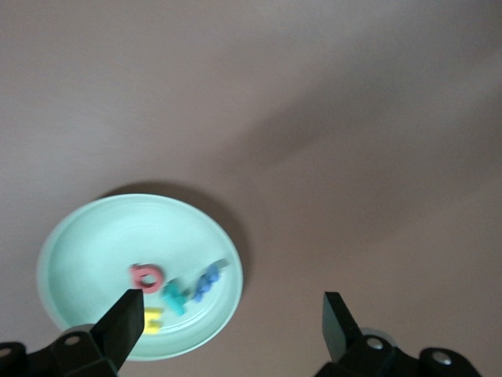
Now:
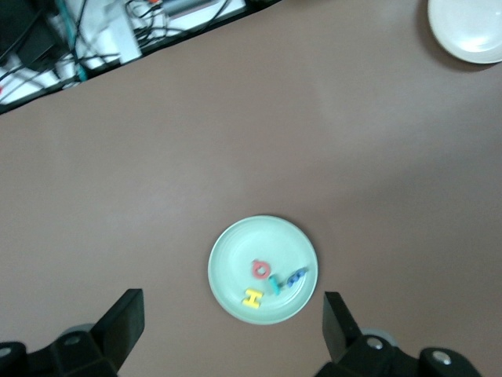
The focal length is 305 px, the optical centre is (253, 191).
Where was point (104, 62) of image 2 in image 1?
out of view
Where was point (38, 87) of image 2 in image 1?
out of view
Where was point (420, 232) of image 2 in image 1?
[403, 171]
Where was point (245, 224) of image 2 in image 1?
[97, 212]
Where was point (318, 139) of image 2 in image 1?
[205, 18]
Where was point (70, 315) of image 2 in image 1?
out of view
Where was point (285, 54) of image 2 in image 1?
out of view
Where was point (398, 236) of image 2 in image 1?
[369, 185]
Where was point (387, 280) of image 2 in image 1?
[354, 253]
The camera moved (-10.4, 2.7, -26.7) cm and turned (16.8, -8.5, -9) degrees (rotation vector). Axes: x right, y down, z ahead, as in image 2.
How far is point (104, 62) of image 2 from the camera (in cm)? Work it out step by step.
Same point in image 1: out of view, so can't triangulate
Depth by eye ≈ 58.9 cm
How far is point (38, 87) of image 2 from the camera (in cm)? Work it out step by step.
Same point in image 1: out of view, so can't triangulate
Depth by eye ≈ 59.6 cm
